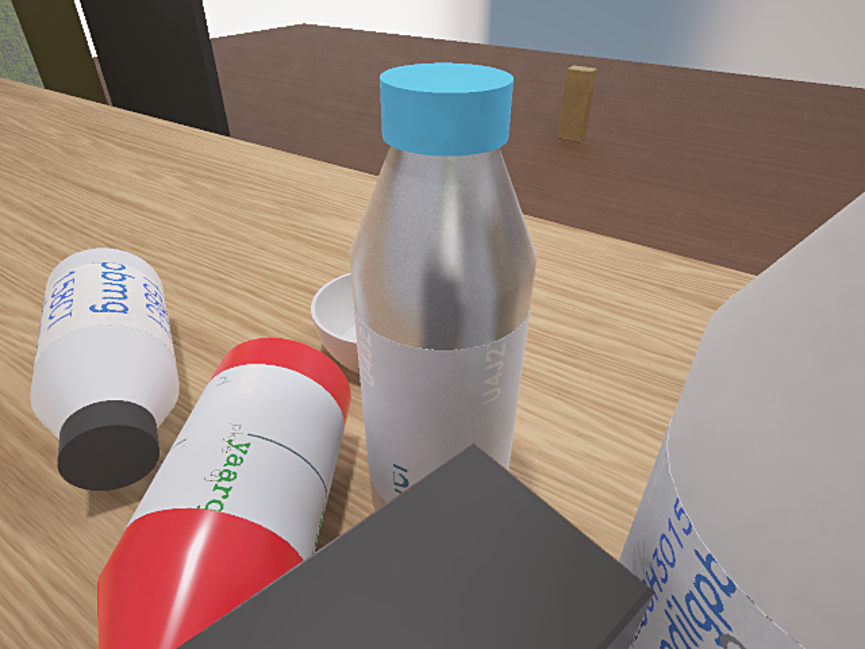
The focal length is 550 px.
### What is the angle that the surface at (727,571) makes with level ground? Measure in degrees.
88°.

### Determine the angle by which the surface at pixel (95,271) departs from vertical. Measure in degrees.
84°.

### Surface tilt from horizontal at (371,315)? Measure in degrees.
90°.

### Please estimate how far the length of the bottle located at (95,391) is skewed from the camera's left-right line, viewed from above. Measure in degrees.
64°.

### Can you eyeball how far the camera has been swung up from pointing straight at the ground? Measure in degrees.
54°.

